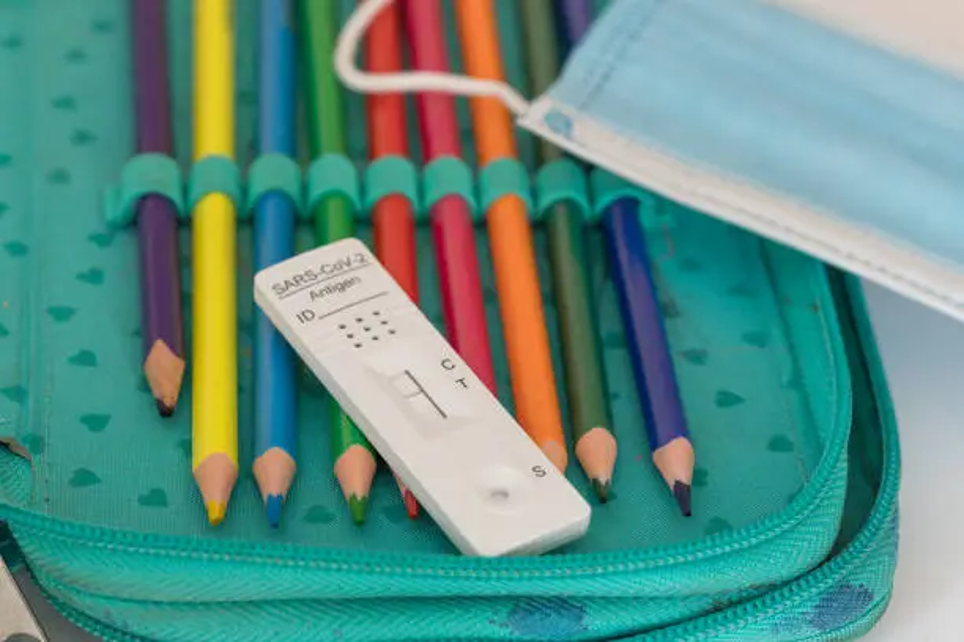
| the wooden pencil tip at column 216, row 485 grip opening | 0.6 centimetres |
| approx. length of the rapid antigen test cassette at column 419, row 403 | 6.6 centimetres |
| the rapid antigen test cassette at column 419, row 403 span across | 2.1 centimetres |
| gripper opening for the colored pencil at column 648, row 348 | 0.7 centimetres |
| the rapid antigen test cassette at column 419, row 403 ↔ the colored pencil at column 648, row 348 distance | 4.6 centimetres |
